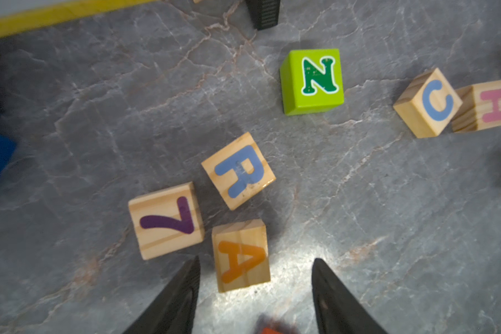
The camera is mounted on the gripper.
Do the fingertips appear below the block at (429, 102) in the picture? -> Yes.
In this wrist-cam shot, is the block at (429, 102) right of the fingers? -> Yes.
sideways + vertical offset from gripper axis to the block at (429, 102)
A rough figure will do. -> Right 11 cm, up 7 cm.
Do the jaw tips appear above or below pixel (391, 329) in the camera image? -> Above.
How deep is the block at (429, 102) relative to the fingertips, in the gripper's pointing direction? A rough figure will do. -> 6 cm.
